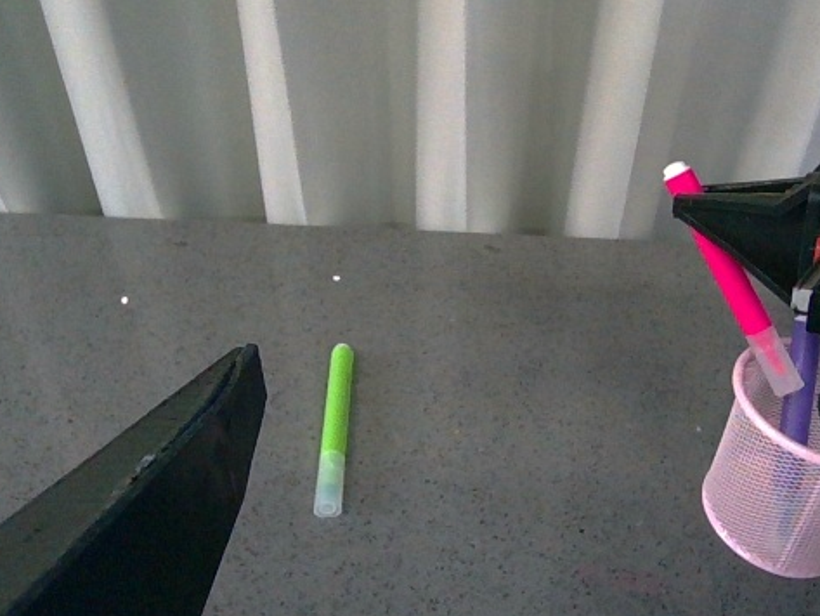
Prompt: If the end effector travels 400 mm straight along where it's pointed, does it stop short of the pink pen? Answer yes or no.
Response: no

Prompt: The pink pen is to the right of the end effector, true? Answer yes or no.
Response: yes

